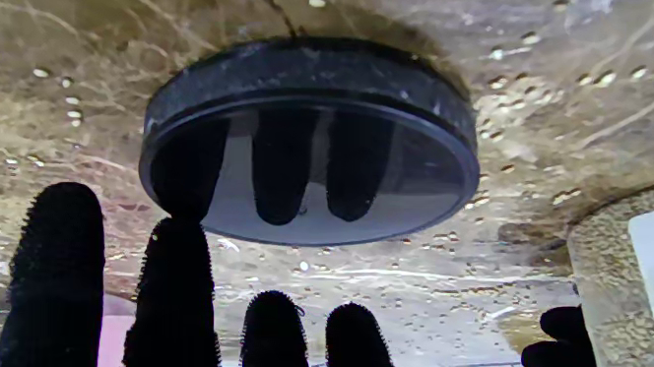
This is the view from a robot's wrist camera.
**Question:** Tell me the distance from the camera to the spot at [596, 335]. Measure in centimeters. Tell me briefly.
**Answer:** I'd estimate 18.2 cm.

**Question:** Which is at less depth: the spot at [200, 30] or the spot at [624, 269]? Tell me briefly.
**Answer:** I'd say the spot at [200, 30].

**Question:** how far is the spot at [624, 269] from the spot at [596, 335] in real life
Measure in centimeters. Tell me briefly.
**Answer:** Around 2.4 cm.

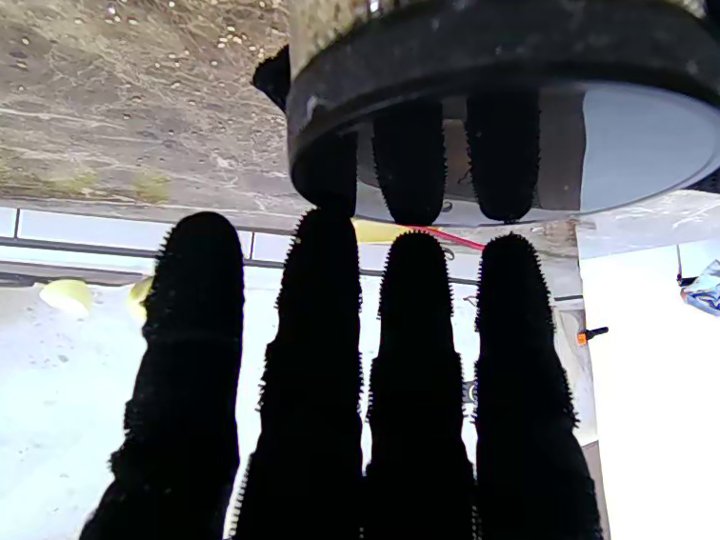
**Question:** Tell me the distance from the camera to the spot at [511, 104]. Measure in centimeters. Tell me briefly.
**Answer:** I'd estimate 7.4 cm.

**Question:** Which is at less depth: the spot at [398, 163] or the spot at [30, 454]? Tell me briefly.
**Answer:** I'd say the spot at [398, 163].

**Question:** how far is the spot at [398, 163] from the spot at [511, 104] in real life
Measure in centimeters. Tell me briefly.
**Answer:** Around 2.5 cm.

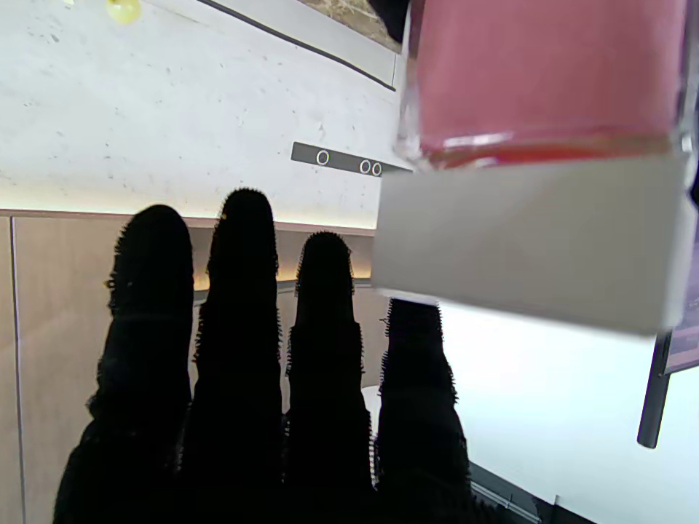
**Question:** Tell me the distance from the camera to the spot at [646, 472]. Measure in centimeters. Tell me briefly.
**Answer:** I'd estimate 194.4 cm.

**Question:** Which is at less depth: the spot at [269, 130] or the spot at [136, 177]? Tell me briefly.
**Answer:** I'd say the spot at [136, 177].

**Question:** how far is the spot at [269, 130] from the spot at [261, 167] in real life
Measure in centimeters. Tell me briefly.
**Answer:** Around 6.7 cm.

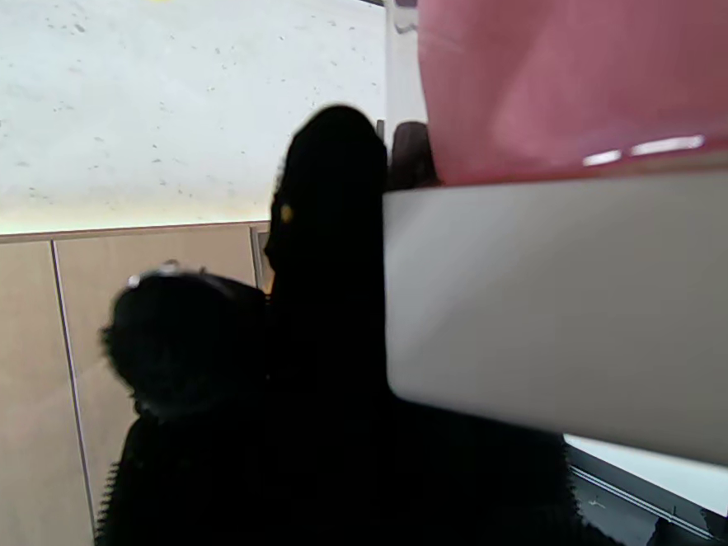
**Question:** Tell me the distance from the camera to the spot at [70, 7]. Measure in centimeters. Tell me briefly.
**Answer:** I'd estimate 49.5 cm.

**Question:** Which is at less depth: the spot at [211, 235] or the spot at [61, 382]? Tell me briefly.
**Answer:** I'd say the spot at [61, 382].

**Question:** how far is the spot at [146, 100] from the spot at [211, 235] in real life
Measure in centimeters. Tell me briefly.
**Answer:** Around 17.3 cm.

